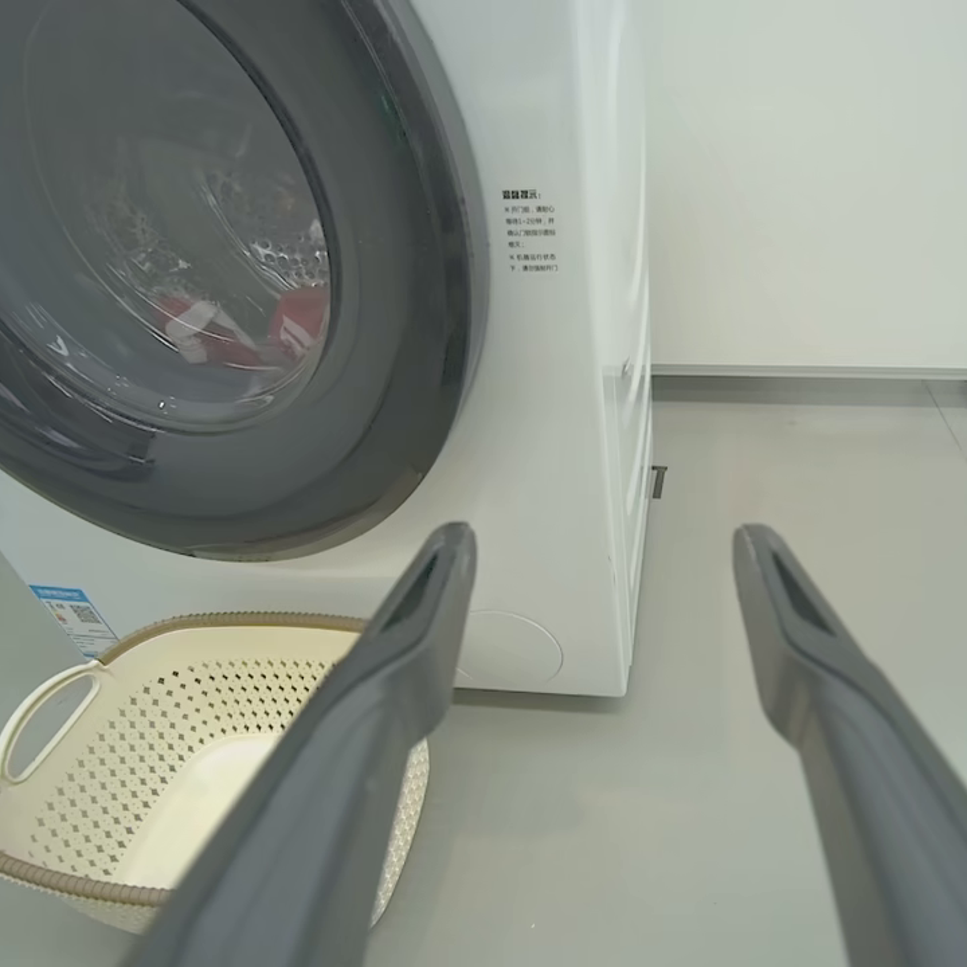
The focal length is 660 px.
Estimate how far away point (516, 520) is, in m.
0.50
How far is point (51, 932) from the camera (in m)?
0.50
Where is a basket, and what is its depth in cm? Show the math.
Pixel: (90, 823)
Edge pixels: (31, 887), (229, 614)
Size in the image = sqrt((229 - 31)**2 + (887 - 614)**2) = 337 px
True size ~ 23.7 cm
Distance = focal length * true size / size in the image = 660 * 23.7 / 337 = 46.4 cm
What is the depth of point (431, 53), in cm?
32.5
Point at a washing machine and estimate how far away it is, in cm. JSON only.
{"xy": [222, 237], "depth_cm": 48.8}
